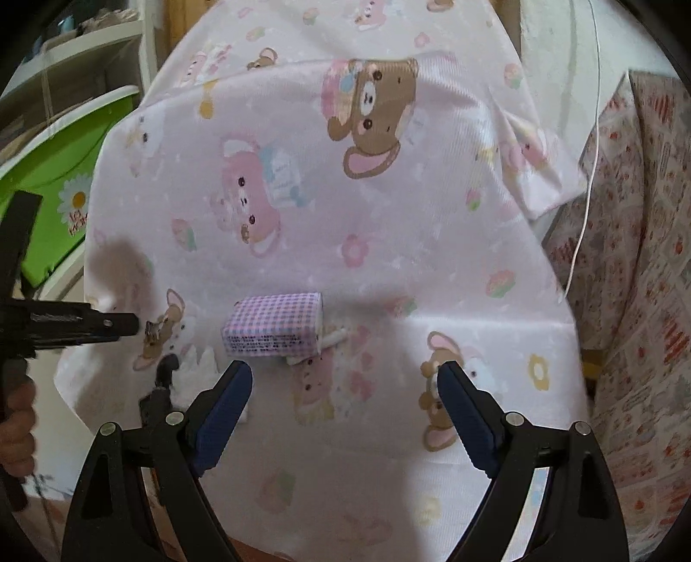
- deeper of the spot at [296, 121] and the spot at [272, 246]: The spot at [272, 246]
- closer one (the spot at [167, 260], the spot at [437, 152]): The spot at [437, 152]
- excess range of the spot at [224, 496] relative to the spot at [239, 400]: 1.2 inches
